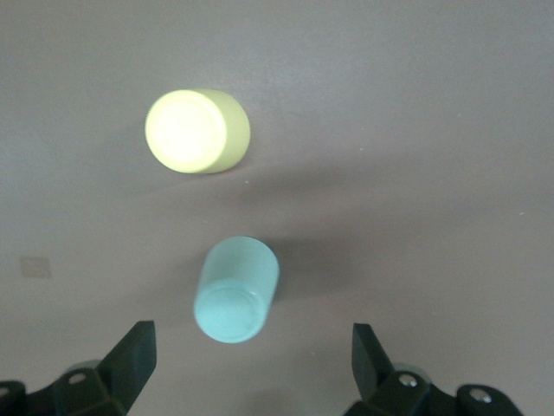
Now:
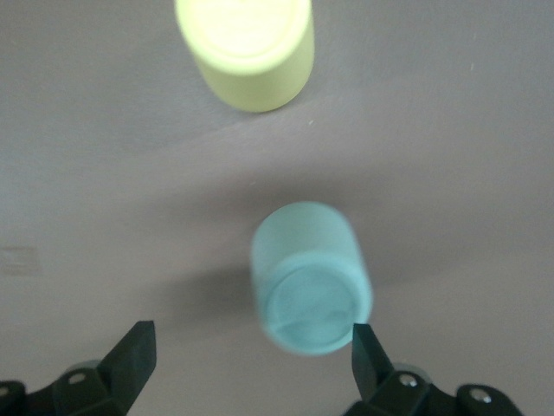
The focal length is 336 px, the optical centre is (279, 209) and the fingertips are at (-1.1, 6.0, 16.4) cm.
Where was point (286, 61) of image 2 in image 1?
[215, 163]
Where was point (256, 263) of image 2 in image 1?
[202, 279]
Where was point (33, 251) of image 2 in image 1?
[46, 260]
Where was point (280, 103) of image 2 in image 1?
[224, 169]
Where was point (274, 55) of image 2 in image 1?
[205, 162]
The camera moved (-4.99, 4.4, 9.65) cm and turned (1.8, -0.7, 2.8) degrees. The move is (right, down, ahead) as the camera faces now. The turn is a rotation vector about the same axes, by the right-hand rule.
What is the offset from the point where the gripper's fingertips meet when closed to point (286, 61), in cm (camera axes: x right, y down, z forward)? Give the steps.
Same point in image 1: (215, 163)
Lens distortion: small
With the camera's turn undone = (215, 163) rotated by (-1.8, 0.7, -2.8) degrees = (218, 177)
Disparity in y = 177 - 61 = 116 px
Pixels from centre = 177 - 209 = -32 px
Depth = (focal length * move down - pixels from centre * move ahead) / disparity = (336 * 4.4 - (-32) * 9.65) / 116 = (1478.4 - (-308.8)) / 116 = 1787.2 / 116 = 15.4 cm
Right of the camera = (x - centre x) * depth / focal length = (286 - 279) * 15.4 / 336 = 0.3 cm
Down from the camera = (y - centre y) * depth / focal length = (61 - 209) * 15.4 / 336 = -6.8 cm
Offset = (right, down, depth) - fingertips = (0.3, -6.8, 15.4) - (-1.1, 6.0, 16.4) = (1.4, -12.8, -1.0) cm
Is that point where the fingertips would close? no
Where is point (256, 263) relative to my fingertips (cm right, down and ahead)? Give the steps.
Same point in image 1: (202, 279)
Lens distortion: small
With the camera's turn undone = (202, 279) rotated by (-1.8, 0.7, -2.8) degrees = (210, 293)
Disparity in x = 210 - 256 = -46 px
Pixels from centre = 210 - 279 = -69 px
Depth = (focal length * move right - pixels from centre * move ahead) / disparity = (336 * (-4.99) - (-69) * 9.65) / (-46) = (-1676.64 - (-665.85)) / (-46) = -1010.79 / (-46) = 22.0 cm
Right of the camera = (x - centre x) * depth / focal length = (256 - 279) * 22.0 / 336 = -1.5 cm
Down from the camera = (y - centre y) * depth / focal length = (263 - 209) * 22.0 / 336 = 3.5 cm
Offset = (right, down, depth) - fingertips = (-1.5, 3.5, 22.0) - (-1.1, 6.0, 16.4) = (-0.4, -2.5, 5.6) cm
Is that point where the fingertips would close? no
